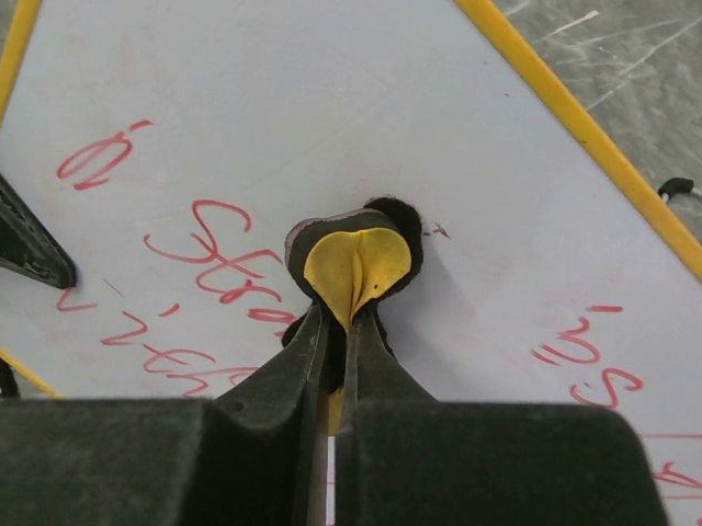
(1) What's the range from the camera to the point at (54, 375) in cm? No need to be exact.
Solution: about 25 centimetres
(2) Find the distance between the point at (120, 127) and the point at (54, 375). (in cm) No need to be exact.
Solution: about 16 centimetres
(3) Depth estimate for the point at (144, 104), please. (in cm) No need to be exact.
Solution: about 15 centimetres
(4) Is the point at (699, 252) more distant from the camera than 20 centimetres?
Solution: no
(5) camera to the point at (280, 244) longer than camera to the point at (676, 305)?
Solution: yes
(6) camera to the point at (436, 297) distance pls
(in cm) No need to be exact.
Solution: about 15 centimetres
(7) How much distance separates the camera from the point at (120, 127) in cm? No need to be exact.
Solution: about 16 centimetres
